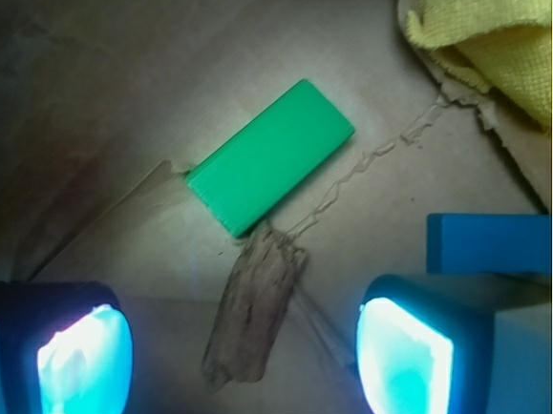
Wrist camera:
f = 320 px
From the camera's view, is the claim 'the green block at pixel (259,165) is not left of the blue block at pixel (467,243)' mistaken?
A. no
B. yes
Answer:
B
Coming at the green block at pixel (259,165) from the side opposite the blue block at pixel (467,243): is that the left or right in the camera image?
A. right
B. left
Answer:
B
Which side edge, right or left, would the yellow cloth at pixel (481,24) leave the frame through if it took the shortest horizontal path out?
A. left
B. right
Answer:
B
